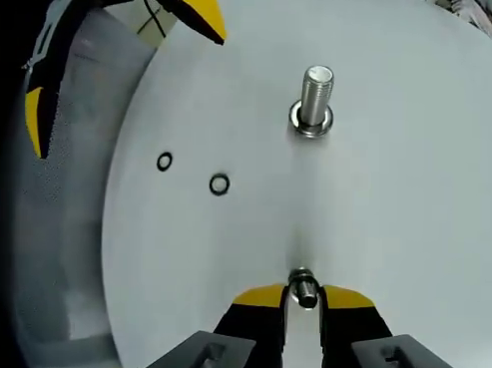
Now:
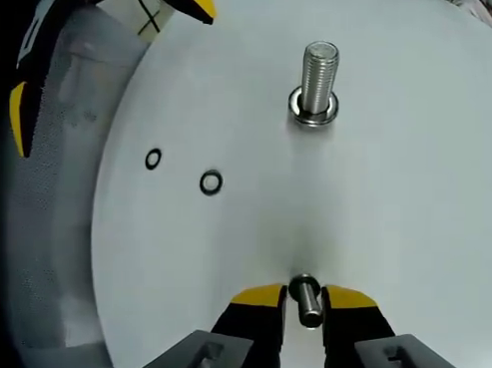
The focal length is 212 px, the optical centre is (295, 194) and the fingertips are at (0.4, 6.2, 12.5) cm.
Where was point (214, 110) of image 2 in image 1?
[220, 118]
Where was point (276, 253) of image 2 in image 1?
[277, 250]
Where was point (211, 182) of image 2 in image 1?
[220, 184]
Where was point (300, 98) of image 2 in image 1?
[300, 111]
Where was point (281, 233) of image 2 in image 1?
[281, 232]
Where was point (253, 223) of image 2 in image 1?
[256, 222]
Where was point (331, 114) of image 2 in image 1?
[327, 126]
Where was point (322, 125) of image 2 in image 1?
[318, 136]
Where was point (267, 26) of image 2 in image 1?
[270, 37]
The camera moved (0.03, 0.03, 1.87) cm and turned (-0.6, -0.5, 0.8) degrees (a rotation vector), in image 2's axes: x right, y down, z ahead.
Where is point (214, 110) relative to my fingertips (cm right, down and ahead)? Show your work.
Same point in image 1: (220, 118)
Lens distortion: too large to triangulate
Depth ≈ 15.7 cm
Right of the camera ≈ -6.8 cm
Down from the camera ≈ -7.0 cm
Offset = (right, down, depth) − fingertips = (-6.8, -7.0, 15.7) − (0.4, 6.2, 12.5) = (-7.2, -13.2, 3.2) cm
If I closed now, would that point be between the fingertips? no
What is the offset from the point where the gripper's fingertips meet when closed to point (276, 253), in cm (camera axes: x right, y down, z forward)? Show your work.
Same point in image 1: (277, 250)
Lens distortion: small
Corrected for the turn = (277, 250) rotated by (0.6, 0.5, -0.8) degrees = (280, 248)
Shift in y = 248 − 253 = -5 px, too small to triangulate
Depth ≈ 13.4 cm
Right of the camera ≈ -1.2 cm
Down from the camera ≈ 3.9 cm
Offset = (right, down, depth) − fingertips = (-1.2, 3.9, 13.4) − (0.4, 6.2, 12.5) = (-1.6, -2.3, 0.9) cm
If I closed now, would that point be between the fingertips? no
